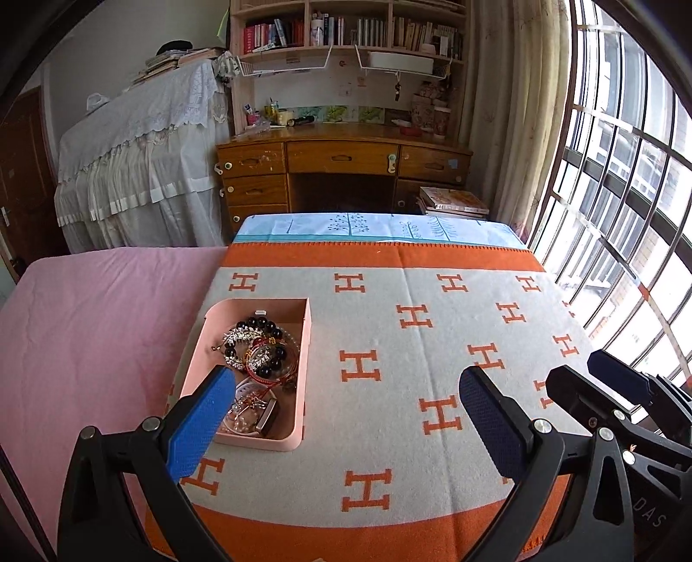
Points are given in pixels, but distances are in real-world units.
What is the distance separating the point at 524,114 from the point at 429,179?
57.2 centimetres

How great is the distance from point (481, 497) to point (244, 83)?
1781mm

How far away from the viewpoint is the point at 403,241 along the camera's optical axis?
51.4 cm

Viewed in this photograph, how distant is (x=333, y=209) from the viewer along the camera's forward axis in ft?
4.881

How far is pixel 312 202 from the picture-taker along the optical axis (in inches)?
57.25

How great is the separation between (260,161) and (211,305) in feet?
3.078

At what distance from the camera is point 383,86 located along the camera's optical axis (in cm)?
119.9

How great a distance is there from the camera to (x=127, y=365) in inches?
16.39

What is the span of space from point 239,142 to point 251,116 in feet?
1.271

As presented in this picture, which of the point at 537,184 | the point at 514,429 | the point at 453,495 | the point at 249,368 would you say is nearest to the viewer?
the point at 514,429

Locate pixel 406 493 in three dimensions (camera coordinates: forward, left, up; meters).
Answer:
(0.203, -0.061, -0.197)

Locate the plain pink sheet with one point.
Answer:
[95, 328]

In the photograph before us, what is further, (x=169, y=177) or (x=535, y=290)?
(x=169, y=177)

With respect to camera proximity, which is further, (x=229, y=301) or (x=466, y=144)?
(x=466, y=144)

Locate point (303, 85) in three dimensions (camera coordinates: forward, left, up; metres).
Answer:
(1.208, 0.241, 1.229)

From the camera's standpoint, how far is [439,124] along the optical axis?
108.4cm

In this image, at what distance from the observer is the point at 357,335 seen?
13.67 inches

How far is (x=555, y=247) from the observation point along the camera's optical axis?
31.35 inches
